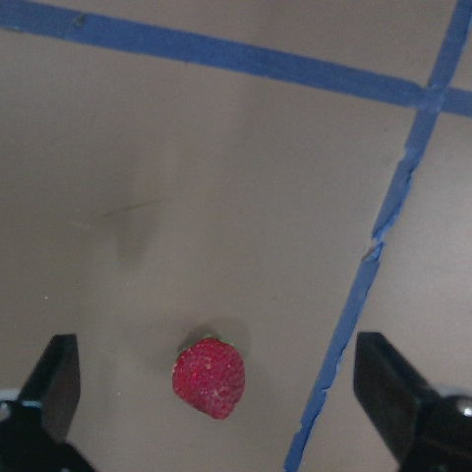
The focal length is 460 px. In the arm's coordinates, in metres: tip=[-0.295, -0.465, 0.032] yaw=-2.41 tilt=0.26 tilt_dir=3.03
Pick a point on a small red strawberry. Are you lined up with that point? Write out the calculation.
Small red strawberry: pixel (207, 374)
Spot straight below the gripper: (193, 285)
Gap right in the image ≈ 0.002 m
Gap up in the image ≈ -0.030 m
Image right, in the arm's axes = (cos(yaw), sin(yaw)) = (cos(-2.41), sin(-2.41)) = (-0.744, -0.668)
Image up, in the arm's axes = (-sin(yaw), cos(yaw)) = (0.668, -0.744)
Move = gap right × image right + gap up × image up = 0.002 × (-0.744, -0.668) + (-0.030) × (0.668, -0.744) = (-0.022, 0.021) m
Target = tip + move = (-0.295, -0.465) + (-0.022, 0.021) = (-0.317, -0.444) m
Distance to move = √((-0.022)² + 0.021²) = 0.030 m
Lined up (within 0.02 m)? 0.030 ≥ 0.02, so no
